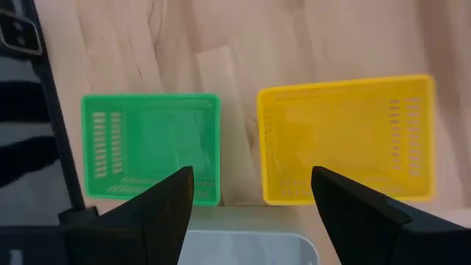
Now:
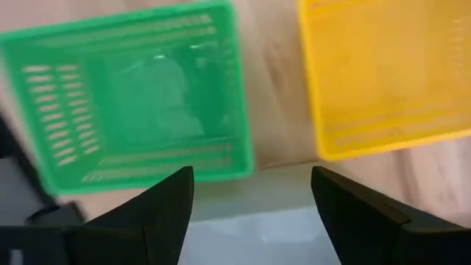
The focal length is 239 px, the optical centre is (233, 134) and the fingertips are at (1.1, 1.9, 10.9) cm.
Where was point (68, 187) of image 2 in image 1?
[97, 193]
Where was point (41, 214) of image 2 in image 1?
[68, 213]
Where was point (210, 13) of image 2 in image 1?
[207, 100]
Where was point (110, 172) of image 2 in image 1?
[126, 188]
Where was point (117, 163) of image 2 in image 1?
[132, 183]
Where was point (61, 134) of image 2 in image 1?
[102, 157]
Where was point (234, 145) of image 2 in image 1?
[212, 184]
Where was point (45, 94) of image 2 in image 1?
[100, 130]
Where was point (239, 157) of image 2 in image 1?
[213, 192]
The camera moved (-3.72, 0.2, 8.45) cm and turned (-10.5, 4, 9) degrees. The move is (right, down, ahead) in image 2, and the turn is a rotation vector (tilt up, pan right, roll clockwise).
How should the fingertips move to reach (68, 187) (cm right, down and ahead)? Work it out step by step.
Match in image 1: (97, 193)
Lens distortion: small
With the camera's turn undone = (97, 193) rotated by (10.5, -4, -9) degrees = (87, 171)
Disparity in x = 87 - 68 = 19 px
Pixels from centre = 87 - 233 = -146 px
Depth = (focal length * move right - pixels from centre * move ahead) / disparity = (239 * (-3.72) - (-146) * 8.45) / 19 = (-889.08 - (-1233.7)) / 19 = 344.62 / 19 = 18.1 cm
Right of the camera = (x - centre x) * depth / focal length = (68 - 233) * 18.1 / 239 = -12.5 cm
Down from the camera = (y - centre y) * depth / focal length = (187 - 134) * 18.1 / 239 = 4.0 cm
From the fingertips = (right, down, depth) - fingertips = (-12.5, 4.0, 18.1) - (1.1, 1.9, 10.9) = (-13.6, 2.1, 7.2) cm
Is that point where the fingertips would close? no
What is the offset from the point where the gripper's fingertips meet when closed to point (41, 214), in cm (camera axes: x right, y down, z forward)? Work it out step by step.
Match in image 1: (68, 213)
Lens distortion: small
With the camera's turn undone = (68, 213) rotated by (10.5, -4, -9) degrees = (63, 195)
Disparity in x = 63 - 41 = 22 px
Pixels from centre = 63 - 233 = -170 px
Depth = (focal length * move right - pixels from centre * move ahead) / disparity = (239 * (-3.72) - (-170) * 8.45) / 22 = (-889.08 - (-1436.5)) / 22 = 547.42 / 22 = 24.9 cm
Right of the camera ~ -20.2 cm
Down from the camera ~ 8.5 cm
From the fingertips = (right, down, depth) - fingertips = (-20.2, 8.5, 24.9) - (1.1, 1.9, 10.9) = (-21.3, 6.6, 14.0) cm
Is that point where the fingertips would close? no
